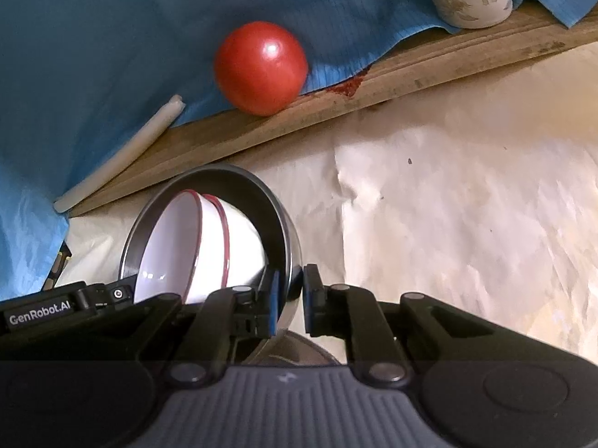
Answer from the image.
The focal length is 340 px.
1. Does a 40 millimeters opening suffice to grasp the red tomato across its width? (Y/N)
N
